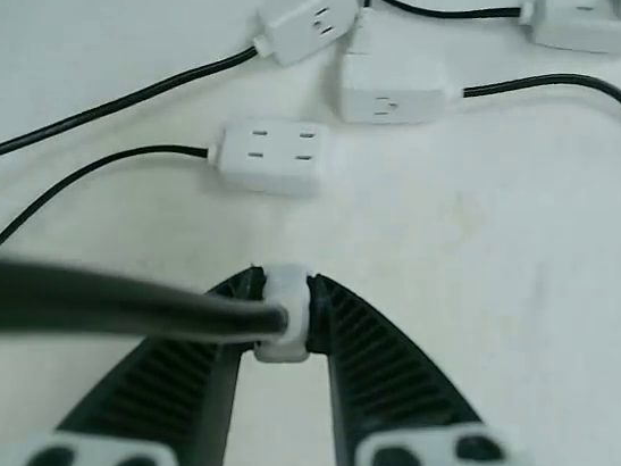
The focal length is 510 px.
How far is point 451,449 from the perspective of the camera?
0.260 ft

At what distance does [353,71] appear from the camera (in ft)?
0.78

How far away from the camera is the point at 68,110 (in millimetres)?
270

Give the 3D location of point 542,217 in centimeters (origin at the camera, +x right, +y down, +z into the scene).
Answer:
(10.1, -0.7, 22.9)

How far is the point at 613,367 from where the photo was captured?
208 mm

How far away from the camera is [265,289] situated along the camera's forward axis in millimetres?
130

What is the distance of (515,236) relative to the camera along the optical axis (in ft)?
0.75

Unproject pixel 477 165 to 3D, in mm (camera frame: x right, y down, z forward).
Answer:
(76, -31, 239)

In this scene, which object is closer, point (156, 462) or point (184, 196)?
point (156, 462)

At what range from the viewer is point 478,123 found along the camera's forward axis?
245 mm

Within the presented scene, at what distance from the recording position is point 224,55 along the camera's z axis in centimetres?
27.1

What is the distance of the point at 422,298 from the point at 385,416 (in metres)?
0.14

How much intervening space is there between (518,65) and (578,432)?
163 millimetres

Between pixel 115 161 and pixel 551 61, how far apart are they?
21.8cm

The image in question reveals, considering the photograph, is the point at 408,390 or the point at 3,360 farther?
the point at 3,360

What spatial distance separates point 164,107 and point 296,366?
0.484 feet

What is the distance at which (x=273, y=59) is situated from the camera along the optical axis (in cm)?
26.7

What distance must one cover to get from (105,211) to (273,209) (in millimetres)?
83

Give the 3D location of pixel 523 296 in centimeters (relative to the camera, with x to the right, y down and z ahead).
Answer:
(8.9, 2.6, 22.0)

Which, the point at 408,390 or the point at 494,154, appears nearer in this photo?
the point at 408,390

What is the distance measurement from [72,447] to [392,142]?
0.20 m
